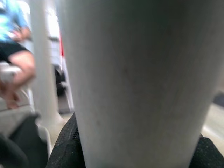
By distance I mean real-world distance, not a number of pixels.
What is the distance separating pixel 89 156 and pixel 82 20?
54 mm

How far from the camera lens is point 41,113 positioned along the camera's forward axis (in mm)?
329

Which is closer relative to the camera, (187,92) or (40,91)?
(187,92)

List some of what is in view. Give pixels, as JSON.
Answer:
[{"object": "seated person", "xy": [12, 52]}]

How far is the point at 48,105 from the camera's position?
32.5cm

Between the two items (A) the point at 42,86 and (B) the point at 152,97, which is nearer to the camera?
(B) the point at 152,97

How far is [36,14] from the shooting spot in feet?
0.88

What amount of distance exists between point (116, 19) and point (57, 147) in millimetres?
56

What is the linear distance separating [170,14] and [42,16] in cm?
30.0

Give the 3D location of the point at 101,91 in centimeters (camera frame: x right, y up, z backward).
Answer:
(-0.4, -0.3, -4.9)

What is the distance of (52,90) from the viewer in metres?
0.32

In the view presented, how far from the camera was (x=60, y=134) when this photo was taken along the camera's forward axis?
0.07 metres

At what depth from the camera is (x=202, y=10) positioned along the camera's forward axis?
0.124ft

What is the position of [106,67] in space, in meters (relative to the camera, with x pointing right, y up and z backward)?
(-0.002, 0.005, -0.046)

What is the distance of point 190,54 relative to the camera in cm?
4.2

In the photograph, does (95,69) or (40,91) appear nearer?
(95,69)

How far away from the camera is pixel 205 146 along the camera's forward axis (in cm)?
6.3

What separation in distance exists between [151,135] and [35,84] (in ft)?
1.03
